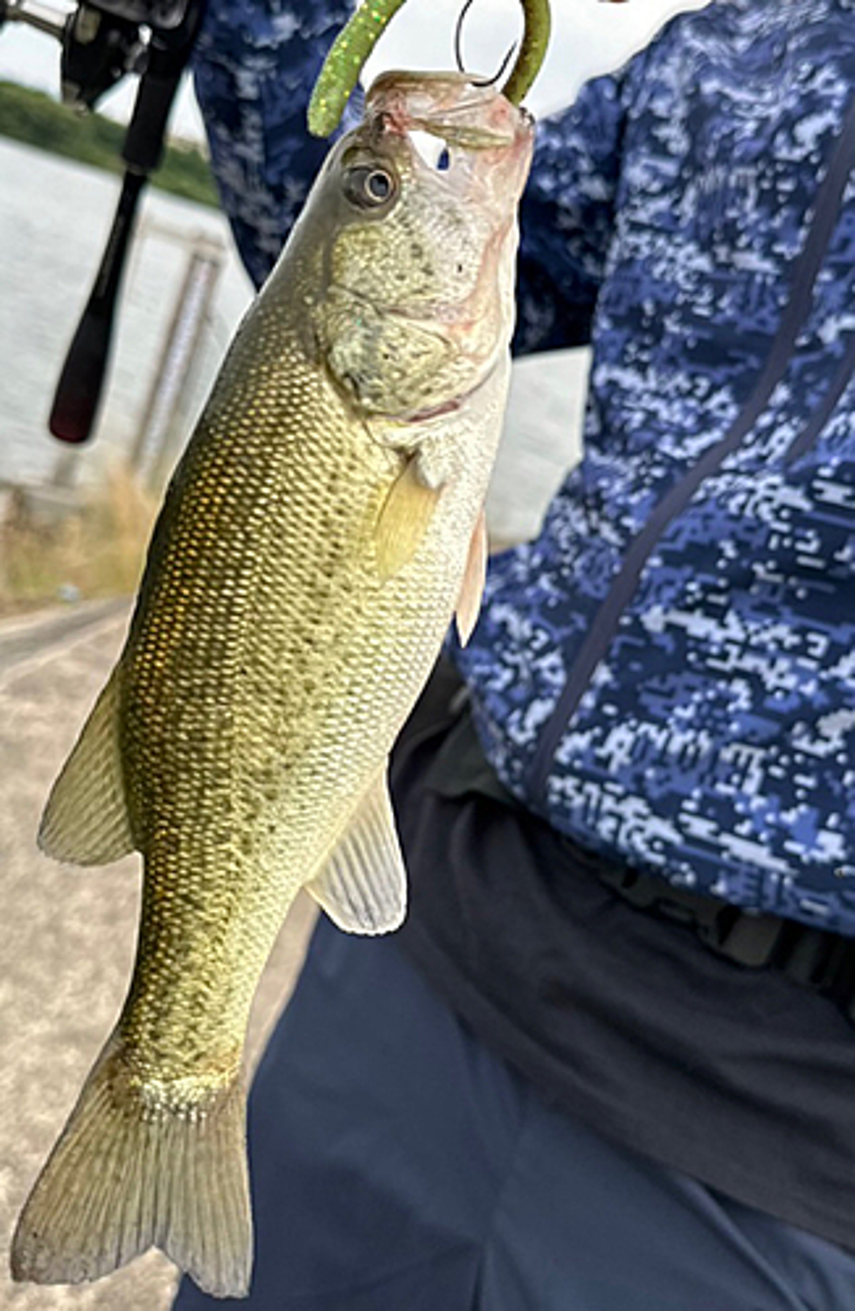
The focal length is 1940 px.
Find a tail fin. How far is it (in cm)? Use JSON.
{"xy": [140, 1189], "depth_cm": 50.6}
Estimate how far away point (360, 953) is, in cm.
61.9
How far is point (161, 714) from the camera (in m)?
0.51
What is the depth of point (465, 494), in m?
0.50
